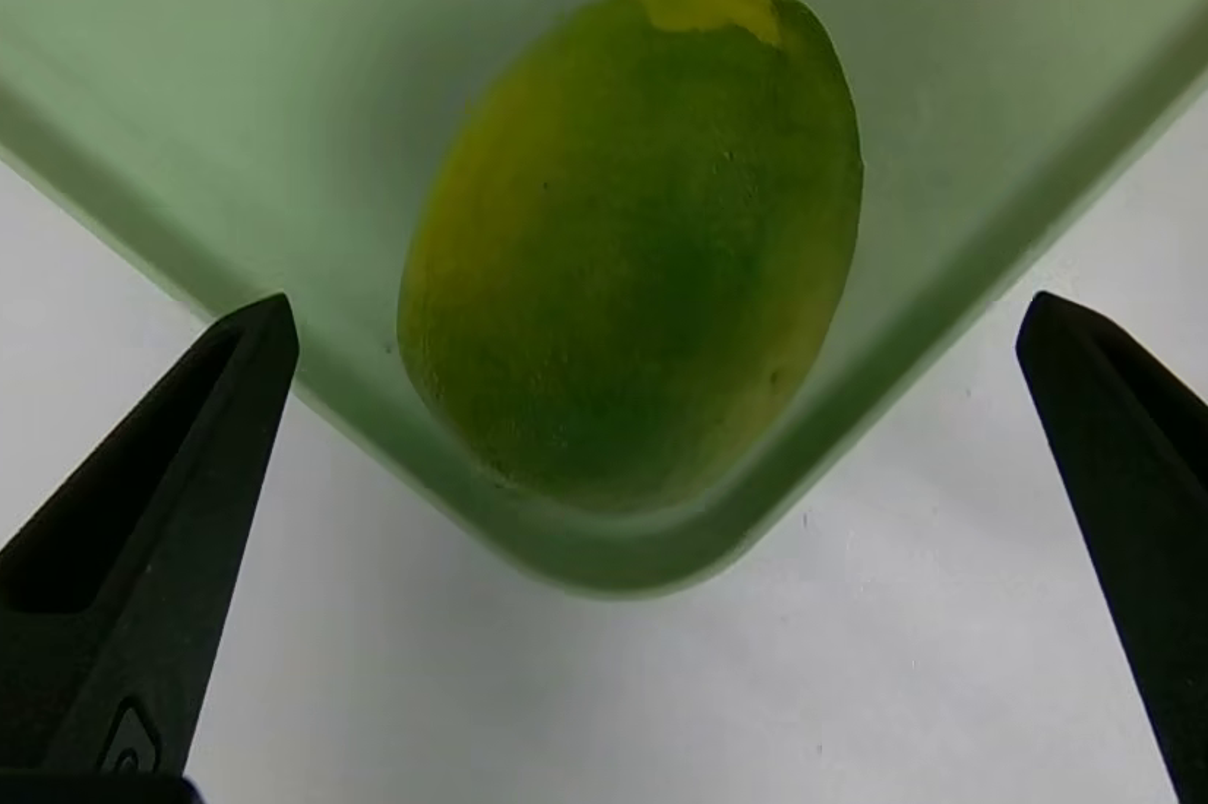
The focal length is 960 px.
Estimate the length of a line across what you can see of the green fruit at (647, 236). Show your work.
Physical size ≈ 5.9 cm
Endpoints: (447, 154), (834, 313)
Apparent size = √((834 − 447)² + (313 − 154)²) = 418 px
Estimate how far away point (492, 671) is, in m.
0.210
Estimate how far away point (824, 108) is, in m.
0.126
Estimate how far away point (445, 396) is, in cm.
13.6
